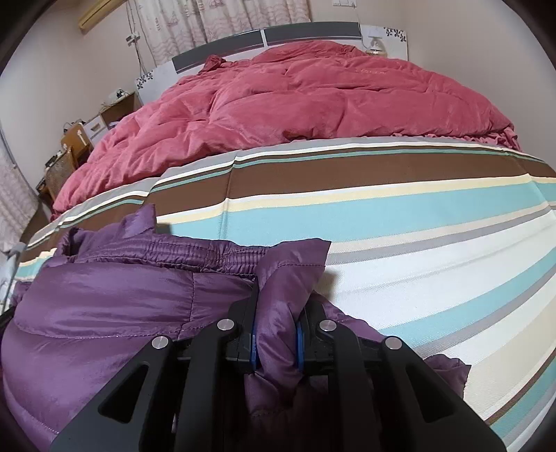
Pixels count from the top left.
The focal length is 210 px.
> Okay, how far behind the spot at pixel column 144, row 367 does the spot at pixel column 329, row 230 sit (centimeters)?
10.9 cm
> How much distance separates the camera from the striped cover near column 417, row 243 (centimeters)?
13.7 cm
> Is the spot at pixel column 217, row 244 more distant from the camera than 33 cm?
no
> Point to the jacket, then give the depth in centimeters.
column 104, row 306, 10.8 cm
